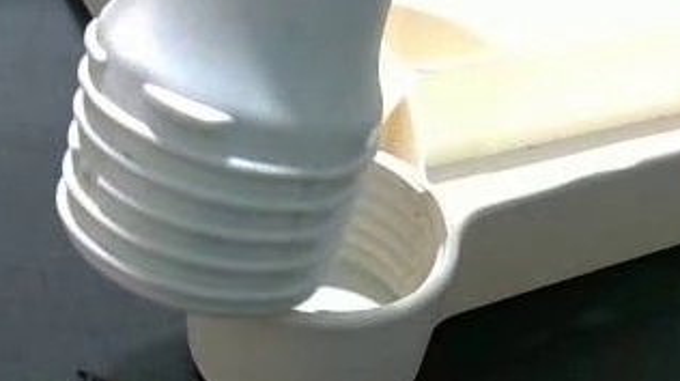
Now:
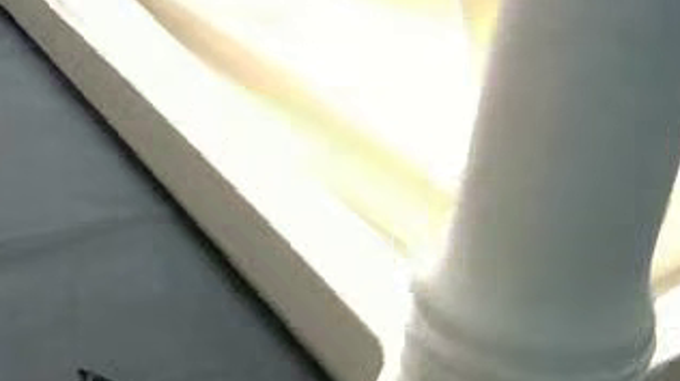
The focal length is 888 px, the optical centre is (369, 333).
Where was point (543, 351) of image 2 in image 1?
moved
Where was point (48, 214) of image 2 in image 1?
out of view
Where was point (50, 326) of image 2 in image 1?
out of view
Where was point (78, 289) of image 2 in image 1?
[25, 41]
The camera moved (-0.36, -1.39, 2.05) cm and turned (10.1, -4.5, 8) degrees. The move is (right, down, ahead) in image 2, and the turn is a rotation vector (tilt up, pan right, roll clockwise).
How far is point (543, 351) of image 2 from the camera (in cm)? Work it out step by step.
In image 1: it moved, so can't triangulate
Depth ≈ 13.7 cm
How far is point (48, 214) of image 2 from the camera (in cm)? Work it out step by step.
In image 1: out of view, so can't triangulate
Depth ≈ 32.7 cm
